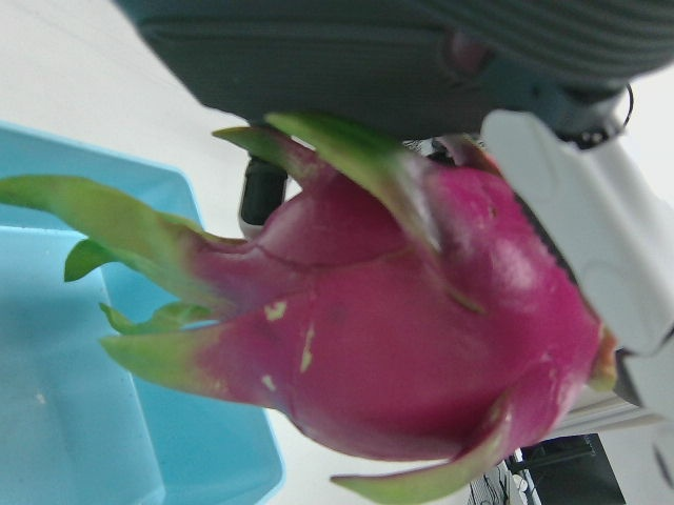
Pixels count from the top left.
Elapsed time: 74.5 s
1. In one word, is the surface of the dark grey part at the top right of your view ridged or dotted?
Ridged
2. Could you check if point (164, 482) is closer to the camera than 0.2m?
no
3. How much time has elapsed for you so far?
74.5 seconds have elapsed.
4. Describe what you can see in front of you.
A pink dragon fruit with green-tipped scales is held up close to my camera, with dark and white gripper parts around it. Behind it is an open blue container on a pale surface. Some dark items and cables are visible in the background at the lower right.
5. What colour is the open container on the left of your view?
Light blue
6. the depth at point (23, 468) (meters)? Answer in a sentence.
Measured from the camera, point (23, 468) is 0.287m away.
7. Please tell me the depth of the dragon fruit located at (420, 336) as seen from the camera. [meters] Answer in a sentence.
The camera sees the dragon fruit located at (420, 336) at a depth of 0.105m.
